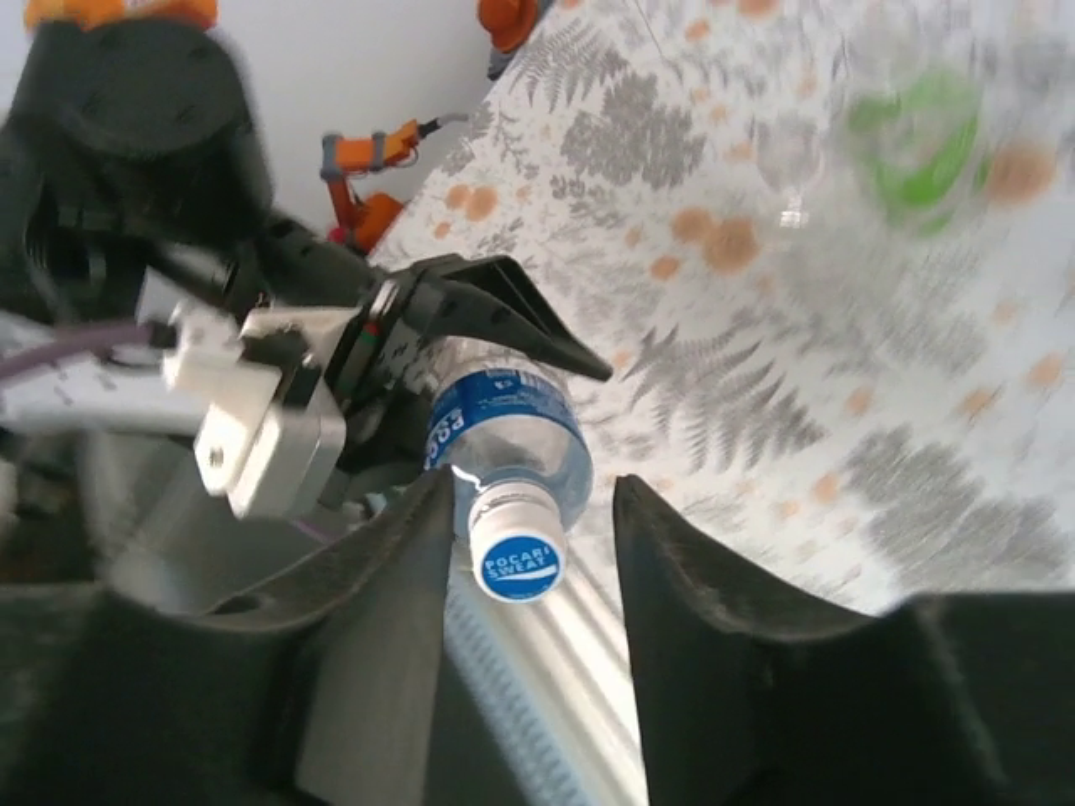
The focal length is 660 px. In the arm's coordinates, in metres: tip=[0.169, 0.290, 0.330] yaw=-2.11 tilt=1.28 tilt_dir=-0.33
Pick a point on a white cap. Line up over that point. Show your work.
White cap: pixel (516, 528)
Spot straight below the gripper: (840, 582)
Gap right in the picture ≈ -0.037 m
Gap up in the picture ≈ -0.001 m
Picture right, in the arm's axes = (cos(yaw), sin(yaw)) = (cos(-2.11), sin(-2.11)) = (-0.513, -0.858)
Picture up, in the arm's axes = (-sin(yaw), cos(yaw)) = (0.858, -0.513)
Move = gap right × picture right + gap up × picture up = -0.037 × (-0.513, -0.858) + (-0.001) × (0.858, -0.513) = (0.018, 0.032) m
Goal = tip + move = (0.169, 0.290) + (0.018, 0.032) = (0.187, 0.322) m
Length of the move = √(0.018² + 0.032²) = 0.037 m
Lined up to begin with (within 0.02 m)? 0.037 ≥ 0.02, so no
